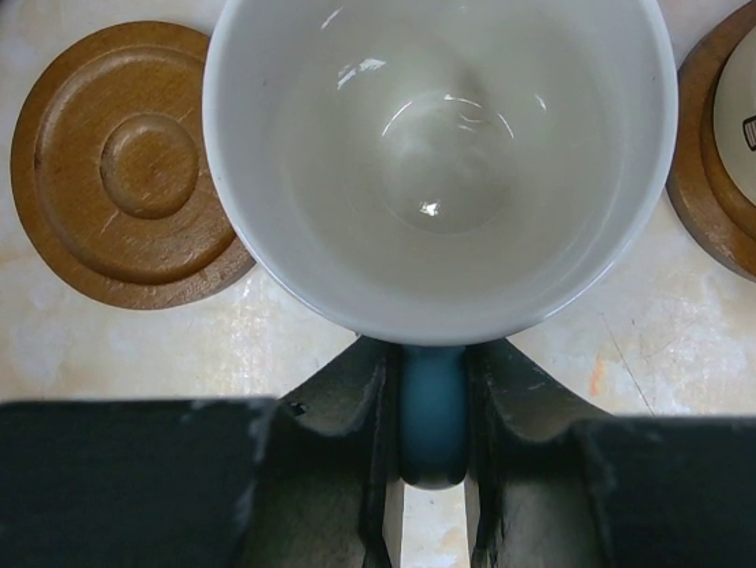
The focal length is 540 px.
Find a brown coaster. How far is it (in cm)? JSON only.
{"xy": [115, 195], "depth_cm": 20.7}
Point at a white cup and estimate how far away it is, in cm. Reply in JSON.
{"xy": [442, 93], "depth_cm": 15.6}
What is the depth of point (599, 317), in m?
0.196
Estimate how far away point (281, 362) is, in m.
0.208
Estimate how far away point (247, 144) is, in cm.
10.0
